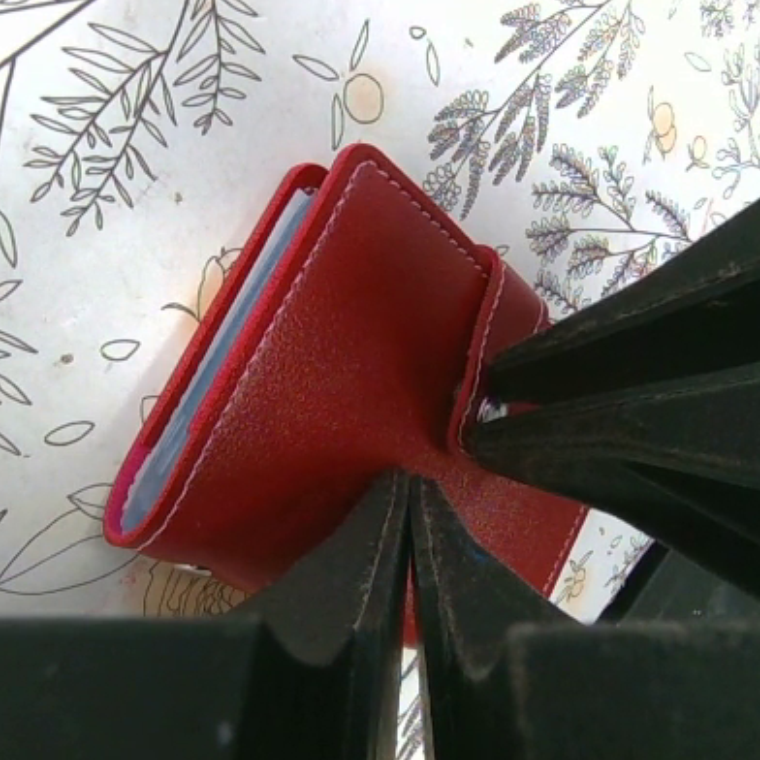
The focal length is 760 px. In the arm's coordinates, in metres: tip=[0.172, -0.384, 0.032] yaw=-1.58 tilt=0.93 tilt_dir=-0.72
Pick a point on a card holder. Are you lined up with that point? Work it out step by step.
Card holder: at (332, 353)
Going straight down, the gripper lands at: (406, 490)
Gap right in the image ≈ -0.016 m
Gap up in the image ≈ 0.029 m
Image right, in the arm's axes = (cos(yaw), sin(yaw)) = (cos(-1.58), sin(-1.58)) = (-0.009, -1.000)
Image up, in the arm's axes = (-sin(yaw), cos(yaw)) = (1.000, -0.009)
Move = gap right × image right + gap up × image up = -0.016 × (-0.009, -1.000) + 0.029 × (1.000, -0.009) = (0.029, 0.016) m
Goal = tip + move = (0.172, -0.384) + (0.029, 0.016) = (0.201, -0.368) m
Length of the move = √(0.029² + 0.016²) = 0.033 m
Lined up (within 0.02 m)? 0.033 ≥ 0.02, so no
